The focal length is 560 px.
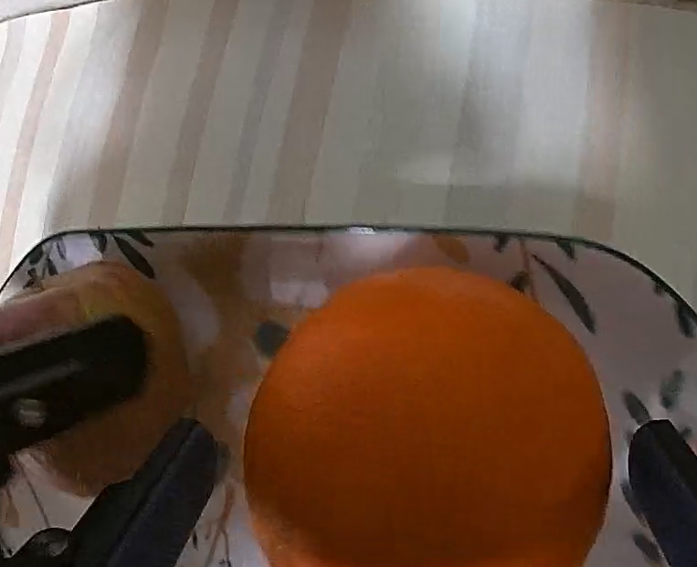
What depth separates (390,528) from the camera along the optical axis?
0.283 ft

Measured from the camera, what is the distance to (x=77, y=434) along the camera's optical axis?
0.439ft

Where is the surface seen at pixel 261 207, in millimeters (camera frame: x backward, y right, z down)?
(-183, -29, -25)

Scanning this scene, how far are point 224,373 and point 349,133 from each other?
85 millimetres

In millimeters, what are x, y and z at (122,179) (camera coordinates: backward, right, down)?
(-203, -88, -39)

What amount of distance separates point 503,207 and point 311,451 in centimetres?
9.8

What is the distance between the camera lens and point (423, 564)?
0.085m

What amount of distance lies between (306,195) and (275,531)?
0.110 meters

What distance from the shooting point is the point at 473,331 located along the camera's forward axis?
9.2 centimetres

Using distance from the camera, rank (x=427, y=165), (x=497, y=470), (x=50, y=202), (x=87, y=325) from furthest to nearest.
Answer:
(x=50, y=202) → (x=427, y=165) → (x=87, y=325) → (x=497, y=470)

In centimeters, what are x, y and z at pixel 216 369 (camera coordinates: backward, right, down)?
(-17.5, -4.2, 2.7)

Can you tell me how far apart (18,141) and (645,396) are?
0.885 ft

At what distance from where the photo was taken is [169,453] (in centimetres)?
10.3

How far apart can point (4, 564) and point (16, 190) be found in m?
0.204

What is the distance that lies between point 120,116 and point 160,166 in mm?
33

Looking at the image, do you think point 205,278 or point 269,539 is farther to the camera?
point 205,278

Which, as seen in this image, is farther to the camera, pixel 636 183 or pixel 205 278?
pixel 205 278

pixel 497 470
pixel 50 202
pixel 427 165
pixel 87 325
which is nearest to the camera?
pixel 497 470

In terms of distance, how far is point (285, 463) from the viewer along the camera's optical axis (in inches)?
3.69

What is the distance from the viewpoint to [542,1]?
0.157 metres

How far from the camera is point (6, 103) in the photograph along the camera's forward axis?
23.4 cm

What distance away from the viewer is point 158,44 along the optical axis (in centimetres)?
20.3
